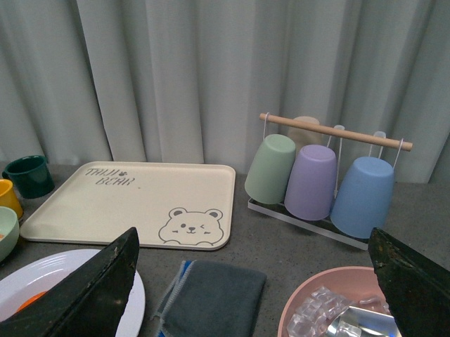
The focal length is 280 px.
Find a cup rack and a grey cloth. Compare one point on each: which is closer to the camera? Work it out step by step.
Cup rack: at (324, 227), depth ≈ 48.7 cm
Grey cloth: at (209, 300), depth ≈ 36.5 cm
Compare the depths: 36.5 < 48.7
Closer: grey cloth
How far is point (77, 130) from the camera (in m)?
0.667
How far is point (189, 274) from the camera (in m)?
0.399
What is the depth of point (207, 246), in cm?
47.2
